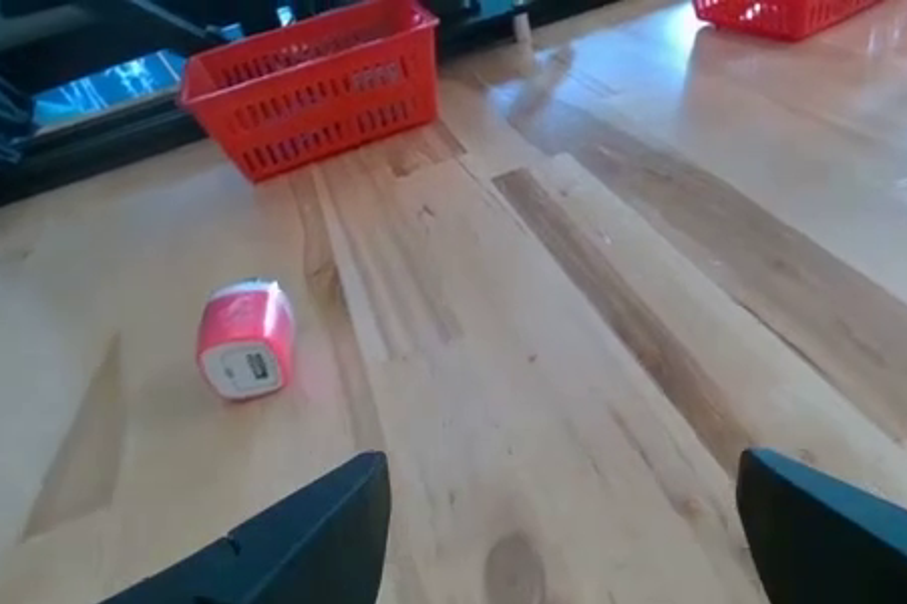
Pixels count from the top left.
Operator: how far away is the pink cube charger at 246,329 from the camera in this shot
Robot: Around 23.1cm.
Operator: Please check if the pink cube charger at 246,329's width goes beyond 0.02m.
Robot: Yes.
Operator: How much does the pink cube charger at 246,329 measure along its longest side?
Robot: Around 4.5cm.
